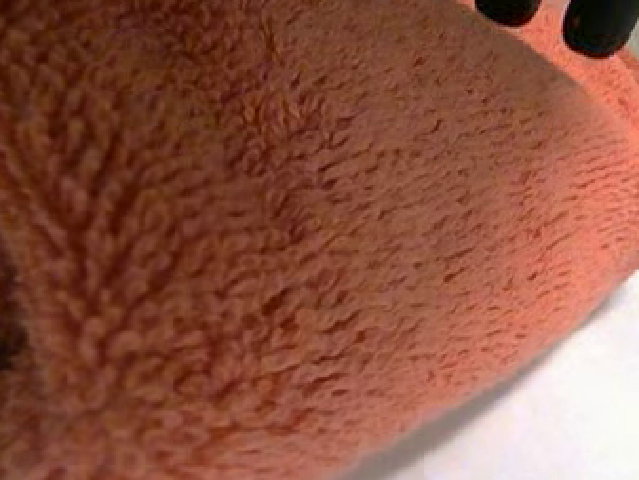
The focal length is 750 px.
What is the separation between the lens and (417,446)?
5.14 inches

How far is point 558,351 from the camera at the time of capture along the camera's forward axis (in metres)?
0.18

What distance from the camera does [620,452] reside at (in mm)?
162

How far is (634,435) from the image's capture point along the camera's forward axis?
170mm

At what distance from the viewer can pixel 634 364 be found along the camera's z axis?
195mm

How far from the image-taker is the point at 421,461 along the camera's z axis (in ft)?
0.42
